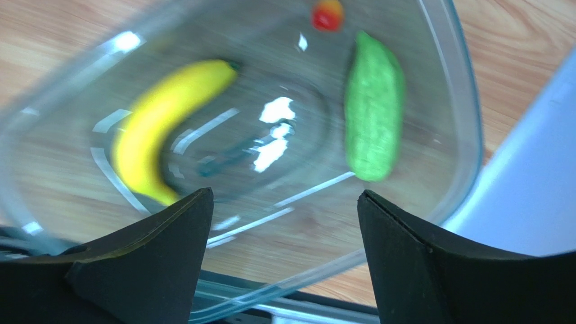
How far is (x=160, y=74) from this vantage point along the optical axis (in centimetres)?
25.9

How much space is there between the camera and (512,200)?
0.335 metres

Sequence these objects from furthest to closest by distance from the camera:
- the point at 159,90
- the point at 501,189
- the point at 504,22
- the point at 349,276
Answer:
the point at 349,276 → the point at 501,189 → the point at 504,22 → the point at 159,90

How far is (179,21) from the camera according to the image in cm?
24.0

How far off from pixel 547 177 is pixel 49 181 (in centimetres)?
54.5

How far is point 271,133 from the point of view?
28.8 cm

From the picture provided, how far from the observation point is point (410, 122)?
0.944 feet

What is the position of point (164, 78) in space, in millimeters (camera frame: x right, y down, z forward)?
(-108, -75, 260)

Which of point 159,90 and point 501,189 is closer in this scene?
point 159,90

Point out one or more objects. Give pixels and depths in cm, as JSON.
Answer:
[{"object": "banana", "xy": [161, 118], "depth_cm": 23.7}]

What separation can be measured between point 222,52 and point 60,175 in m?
0.217

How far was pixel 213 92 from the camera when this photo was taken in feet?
0.798

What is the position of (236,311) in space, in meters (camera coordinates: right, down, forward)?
(-0.067, 0.208, 0.399)

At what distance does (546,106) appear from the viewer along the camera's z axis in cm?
28.5

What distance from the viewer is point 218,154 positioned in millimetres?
296

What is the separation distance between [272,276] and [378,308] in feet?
0.927

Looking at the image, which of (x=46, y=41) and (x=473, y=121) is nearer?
(x=46, y=41)

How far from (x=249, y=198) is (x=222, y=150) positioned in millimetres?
64
